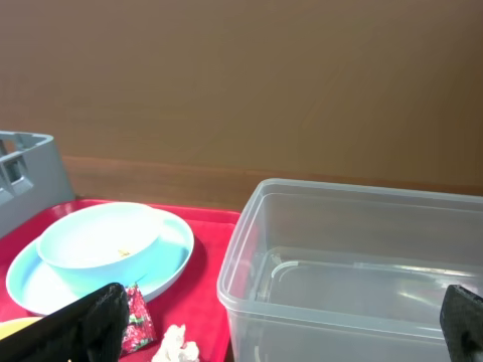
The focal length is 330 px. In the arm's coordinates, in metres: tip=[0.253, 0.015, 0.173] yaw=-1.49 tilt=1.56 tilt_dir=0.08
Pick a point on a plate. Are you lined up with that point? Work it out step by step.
Plate: at (172, 255)
Spot straight below the gripper: below the image
Error right in the image ≈ -0.122 m
Error up in the image ≈ 0.232 m
Image right, in the arm's axes = (cos(yaw), sin(yaw)) = (cos(-1.49), sin(-1.49)) = (0.081, -0.997)
Image up, in the arm's axes = (-sin(yaw), cos(yaw)) = (0.997, 0.081)
Move = error right · image right + error up · image up = -0.122 · (0.081, -0.997) + 0.232 · (0.997, 0.081) = (0.221, 0.140) m
Target = tip + move = (0.253, 0.015) + (0.221, 0.140) = (0.474, 0.155) m
Distance to move = √(0.221² + 0.140²) = 0.262 m
Lined up (within 0.02 m)? 0.262 ≥ 0.02, so no
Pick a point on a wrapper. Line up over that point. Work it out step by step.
Wrapper: at (139, 317)
Spot straight below the gripper: below the image
Error right in the image ≈ -0.122 m
Error up in the image ≈ 0.139 m
Image right, in the arm's axes = (cos(yaw), sin(yaw)) = (cos(-1.49), sin(-1.49)) = (0.081, -0.997)
Image up, in the arm's axes = (-sin(yaw), cos(yaw)) = (0.997, 0.081)
Move = error right · image right + error up · image up = -0.122 · (0.081, -0.997) + 0.139 · (0.997, 0.081) = (0.129, 0.133) m
Target = tip + move = (0.253, 0.015) + (0.129, 0.133) = (0.382, 0.148) m
Distance to move = √(0.129² + 0.133²) = 0.185 m
Lined up to begin with (within 0.02 m)? 0.185 ≥ 0.02, so no
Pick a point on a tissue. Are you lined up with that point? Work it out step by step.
Tissue: at (175, 346)
Spot straight below the gripper: below the image
Error right in the image ≈ -0.080 m
Error up in the image ≈ 0.108 m
Image right, in the arm's axes = (cos(yaw), sin(yaw)) = (cos(-1.49), sin(-1.49)) = (0.081, -0.997)
Image up, in the arm's axes = (-sin(yaw), cos(yaw)) = (0.997, 0.081)
Move = error right · image right + error up · image up = -0.080 · (0.081, -0.997) + 0.108 · (0.997, 0.081) = (0.101, 0.089) m
Target = tip + move = (0.253, 0.015) + (0.101, 0.089) = (0.354, 0.104) m
Distance to move = √(0.101² + 0.089²) = 0.135 m
Lined up (within 0.02 m)? 0.135 ≥ 0.02, so no
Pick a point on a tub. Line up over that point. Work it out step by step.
Tub: at (398, 272)
Spot straight below the gripper: below the image
Error right in the image ≈ 0.139 m
Error up in the image ≈ 0.222 m
Image right, in the arm's axes = (cos(yaw), sin(yaw)) = (cos(-1.49), sin(-1.49)) = (0.081, -0.997)
Image up, in the arm's axes = (-sin(yaw), cos(yaw)) = (0.997, 0.081)
Move = error right · image right + error up · image up = 0.139 · (0.081, -0.997) + 0.222 · (0.997, 0.081) = (0.233, -0.121) m
Target = tip + move = (0.253, 0.015) + (0.233, -0.121) = (0.486, -0.106) m
Distance to move = √(0.233² + (-0.121)²) = 0.263 m
Lined up to begin with (within 0.02 m)? 0.263 ≥ 0.02, so no
